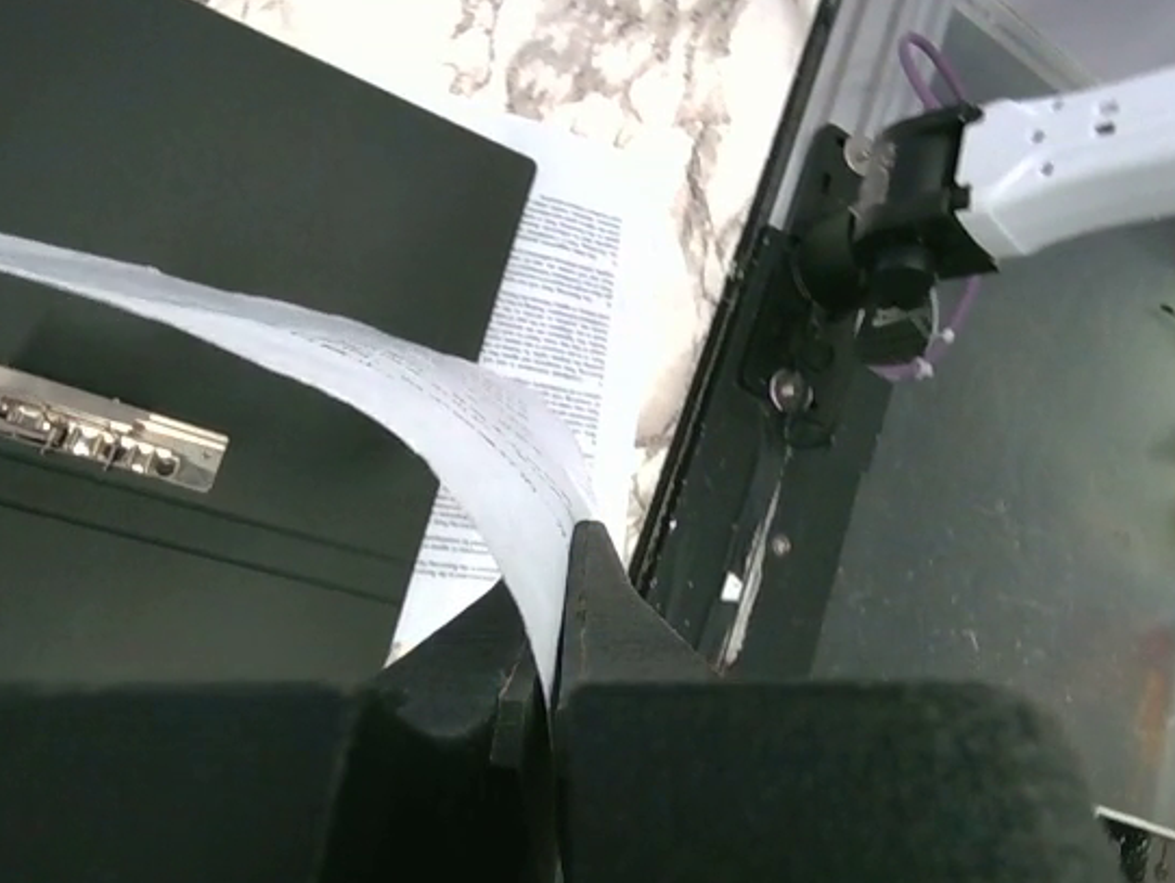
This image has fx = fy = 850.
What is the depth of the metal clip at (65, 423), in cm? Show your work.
Actual size ≈ 2.9 cm
Edges: (57, 452), (76, 390)
Apparent size = sqrt((76 - 57)^2 + (452 - 390)^2) = 65 px
Distance = focal length * actual size / apparent size = 850 * 2.9 / 65 = 37.9 cm
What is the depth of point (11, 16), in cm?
38.4
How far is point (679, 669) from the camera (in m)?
0.08
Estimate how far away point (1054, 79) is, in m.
0.68
